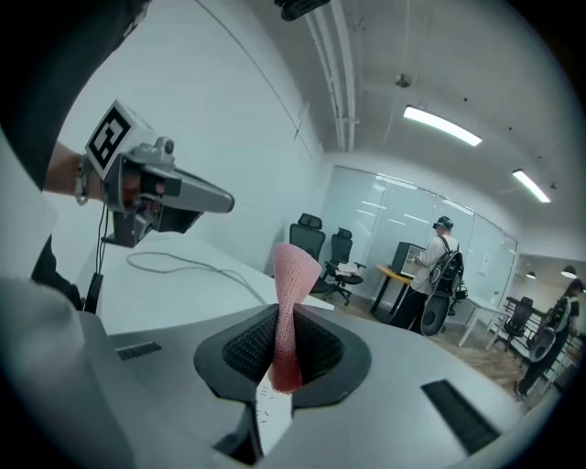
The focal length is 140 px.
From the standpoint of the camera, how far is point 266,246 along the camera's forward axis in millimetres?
1739

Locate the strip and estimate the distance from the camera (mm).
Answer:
(286, 334), 89 mm

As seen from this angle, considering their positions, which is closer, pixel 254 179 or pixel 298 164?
pixel 254 179

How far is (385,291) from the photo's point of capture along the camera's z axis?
2248mm

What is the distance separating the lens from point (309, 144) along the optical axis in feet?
6.244

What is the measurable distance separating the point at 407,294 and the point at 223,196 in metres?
2.357

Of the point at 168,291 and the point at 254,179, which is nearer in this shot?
the point at 168,291

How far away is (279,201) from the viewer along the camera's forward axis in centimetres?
166.6

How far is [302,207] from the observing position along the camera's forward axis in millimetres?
2407

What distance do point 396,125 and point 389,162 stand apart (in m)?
0.751

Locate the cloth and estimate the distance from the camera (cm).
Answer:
(290, 308), 9.8 cm

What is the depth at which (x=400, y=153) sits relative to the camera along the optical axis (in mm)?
2029

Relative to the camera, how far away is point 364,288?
7.907 feet

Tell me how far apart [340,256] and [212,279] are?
2.159 m

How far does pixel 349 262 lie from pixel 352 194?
4.245 feet

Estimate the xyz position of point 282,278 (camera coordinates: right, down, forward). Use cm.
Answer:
(-0.7, 3.3, 11.3)

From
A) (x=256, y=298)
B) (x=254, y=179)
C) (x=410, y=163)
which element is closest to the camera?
(x=256, y=298)

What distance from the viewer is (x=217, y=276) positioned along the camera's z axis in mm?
497

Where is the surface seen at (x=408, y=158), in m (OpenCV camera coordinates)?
(2.259, -1.537, 1.980)
